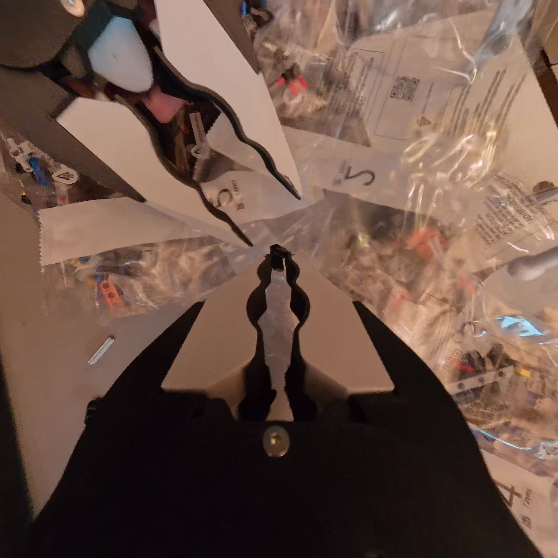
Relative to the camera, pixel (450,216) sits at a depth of 18 cm.
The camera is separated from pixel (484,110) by 20 cm.
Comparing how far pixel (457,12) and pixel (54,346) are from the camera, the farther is pixel (457,12).
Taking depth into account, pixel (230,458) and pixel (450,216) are 21 cm apart.
